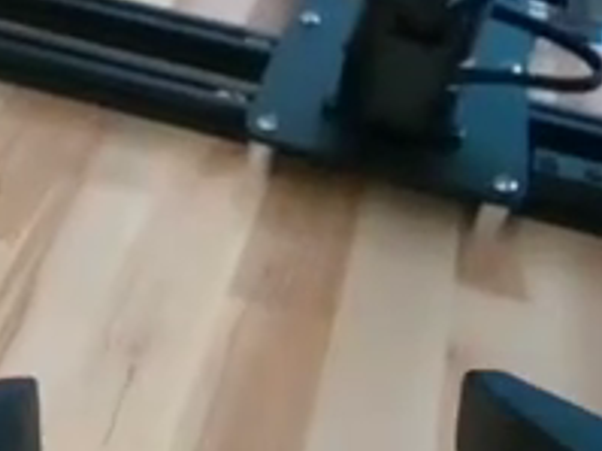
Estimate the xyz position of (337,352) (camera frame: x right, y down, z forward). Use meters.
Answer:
(0.012, 0.048, 0.378)

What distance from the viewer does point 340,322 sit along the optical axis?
0.391 meters

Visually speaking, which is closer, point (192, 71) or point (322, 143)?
point (322, 143)

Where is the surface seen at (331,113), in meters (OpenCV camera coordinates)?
(0.012, -0.051, 0.456)

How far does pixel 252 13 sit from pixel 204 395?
28.8 cm

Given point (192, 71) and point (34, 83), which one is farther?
point (192, 71)

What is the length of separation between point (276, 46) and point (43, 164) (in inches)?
5.39

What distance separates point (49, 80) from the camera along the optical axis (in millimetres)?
467

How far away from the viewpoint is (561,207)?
464 mm

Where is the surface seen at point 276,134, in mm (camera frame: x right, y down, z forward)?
(-13, -40, 436)

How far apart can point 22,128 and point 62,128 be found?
1.8 centimetres

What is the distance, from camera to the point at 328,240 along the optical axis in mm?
428

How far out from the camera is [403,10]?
16.36 inches

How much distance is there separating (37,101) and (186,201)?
9.9 centimetres

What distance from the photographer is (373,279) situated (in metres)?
0.415

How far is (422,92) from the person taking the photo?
1.448 feet

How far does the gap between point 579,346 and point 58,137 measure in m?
0.241

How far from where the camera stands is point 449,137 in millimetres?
455

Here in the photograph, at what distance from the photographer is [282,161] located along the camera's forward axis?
46.4 cm

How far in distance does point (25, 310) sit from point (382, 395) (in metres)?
0.136
